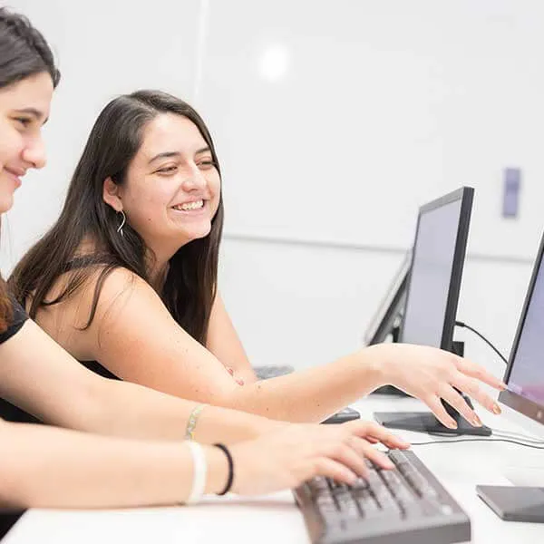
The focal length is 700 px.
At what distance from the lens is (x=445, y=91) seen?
8.69 feet

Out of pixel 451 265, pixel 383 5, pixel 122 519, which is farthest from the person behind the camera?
pixel 383 5

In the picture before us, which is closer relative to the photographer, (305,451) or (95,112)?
(305,451)

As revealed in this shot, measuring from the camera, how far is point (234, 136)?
2613 mm

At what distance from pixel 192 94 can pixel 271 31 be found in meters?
0.38

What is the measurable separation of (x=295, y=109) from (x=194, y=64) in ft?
1.34

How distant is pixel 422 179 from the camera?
8.69 ft

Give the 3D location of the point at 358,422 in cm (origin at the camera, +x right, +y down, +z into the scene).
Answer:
(11, 19, 88)

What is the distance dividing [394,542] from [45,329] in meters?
0.93

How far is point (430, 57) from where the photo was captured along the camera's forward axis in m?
2.65

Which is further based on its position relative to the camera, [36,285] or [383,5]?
[383,5]

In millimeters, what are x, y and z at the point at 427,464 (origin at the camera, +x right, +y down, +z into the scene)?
(240, 297, 1085)

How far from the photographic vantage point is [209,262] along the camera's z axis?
1728mm

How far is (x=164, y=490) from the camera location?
2.39ft

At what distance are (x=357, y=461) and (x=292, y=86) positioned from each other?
2.05 m

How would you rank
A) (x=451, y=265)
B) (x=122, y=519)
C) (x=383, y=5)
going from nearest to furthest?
(x=122, y=519)
(x=451, y=265)
(x=383, y=5)

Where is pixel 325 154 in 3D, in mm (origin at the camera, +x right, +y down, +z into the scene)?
(198, -439, 2631)

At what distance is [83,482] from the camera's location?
0.72 m

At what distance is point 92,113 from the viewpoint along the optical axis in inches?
105

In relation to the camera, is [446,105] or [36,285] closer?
[36,285]

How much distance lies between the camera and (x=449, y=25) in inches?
104

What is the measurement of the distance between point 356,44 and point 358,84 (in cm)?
15

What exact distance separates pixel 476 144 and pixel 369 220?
0.50 meters
